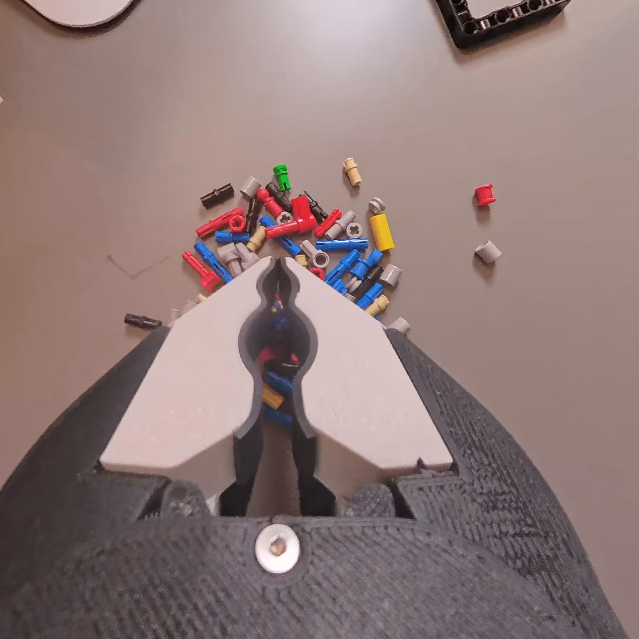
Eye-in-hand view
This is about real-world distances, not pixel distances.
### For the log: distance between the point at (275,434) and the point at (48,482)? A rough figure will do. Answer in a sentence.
The point at (48,482) lies at a distance from the point at (275,434) of about 0.12 m.

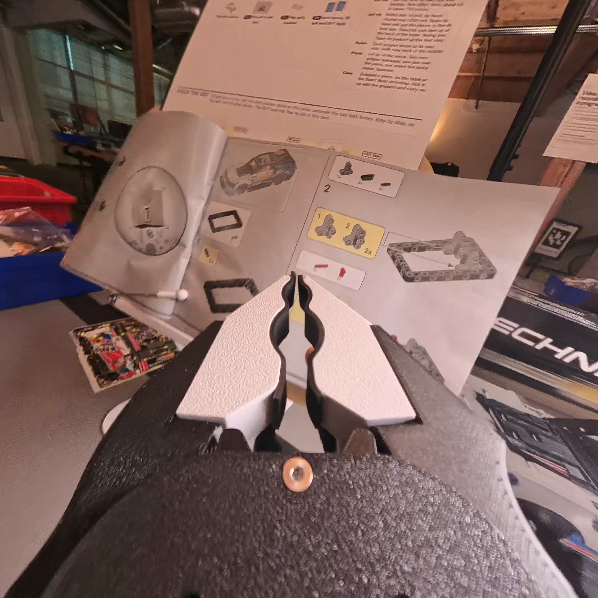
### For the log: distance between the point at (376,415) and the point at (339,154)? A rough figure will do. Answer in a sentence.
The point at (339,154) lies at a distance from the point at (376,415) of about 0.20 m.

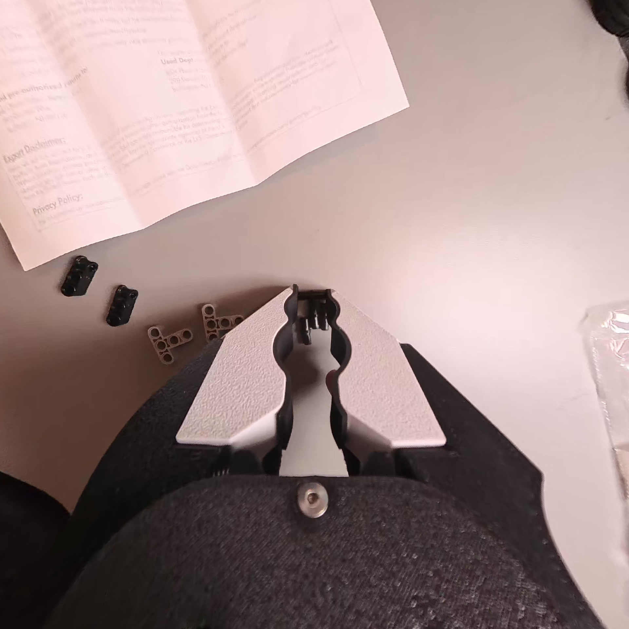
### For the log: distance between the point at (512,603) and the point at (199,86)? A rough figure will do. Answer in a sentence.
The point at (199,86) lies at a distance from the point at (512,603) of about 0.21 m.

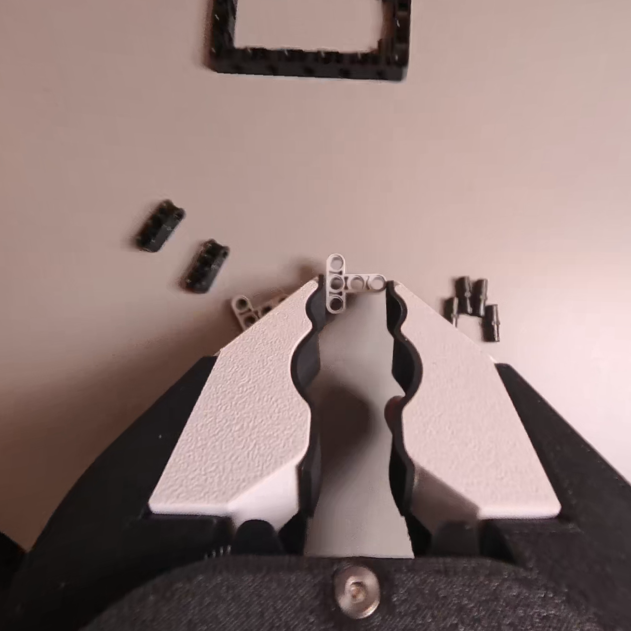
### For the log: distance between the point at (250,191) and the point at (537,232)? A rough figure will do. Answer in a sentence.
The point at (537,232) lies at a distance from the point at (250,191) of about 0.13 m.

